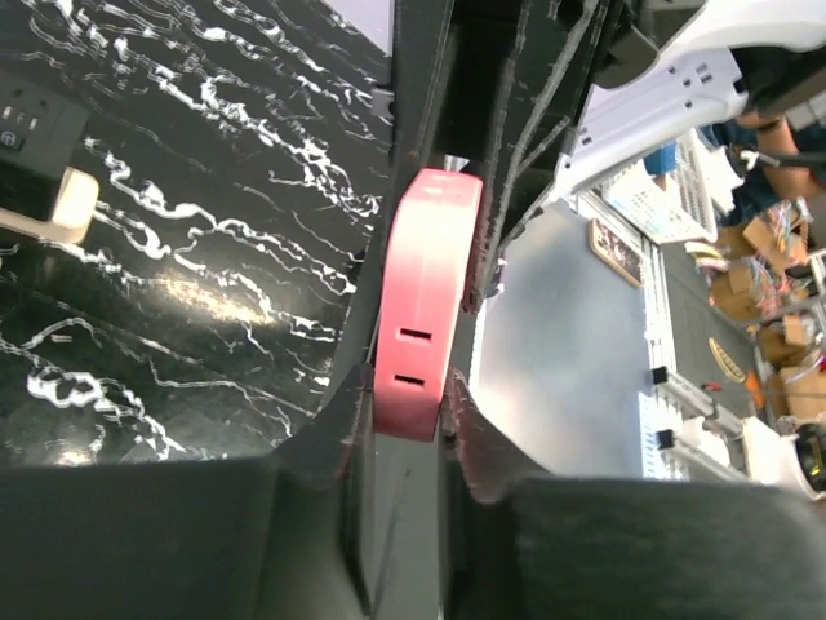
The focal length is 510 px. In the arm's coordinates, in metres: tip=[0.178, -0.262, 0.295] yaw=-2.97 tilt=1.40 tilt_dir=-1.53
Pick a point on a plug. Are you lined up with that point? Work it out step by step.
Plug: at (426, 310)
Spot straight below the gripper: (172, 493)
Offset right in the picture ~ -0.024 m (measured parallel to the ground, though from here the point appears right of the landing spot)
Offset up in the picture ~ -0.002 m
Picture right, in the arm's axes = (cos(yaw), sin(yaw)) = (cos(-2.97), sin(-2.97)) = (-0.985, -0.171)
Picture up, in the arm's axes = (-sin(yaw), cos(yaw)) = (0.171, -0.985)
Move = offset right * picture right + offset up * picture up = -0.024 * (-0.985, -0.171) + (-0.002) * (0.171, -0.985) = (0.023, 0.006) m
New position = tip + move = (0.178, -0.262) + (0.023, 0.006) = (0.201, -0.256) m
Length of the move = sqrt(0.023**2 + 0.006**2) = 0.024 m
Lined up (within 0.02 m)? 0.024 >= 0.02, so no
